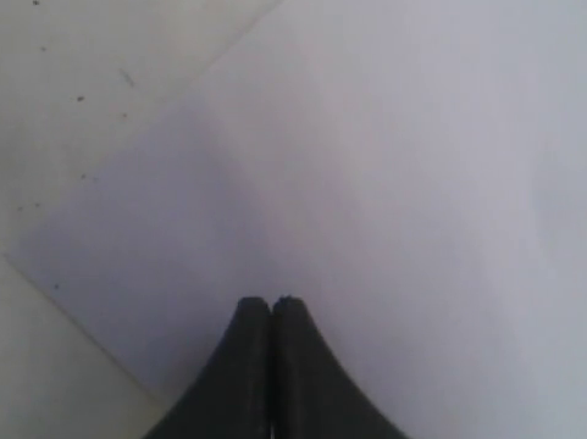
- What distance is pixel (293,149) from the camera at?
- ~154 millimeters
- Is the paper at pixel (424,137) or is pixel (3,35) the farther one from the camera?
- the paper at pixel (424,137)
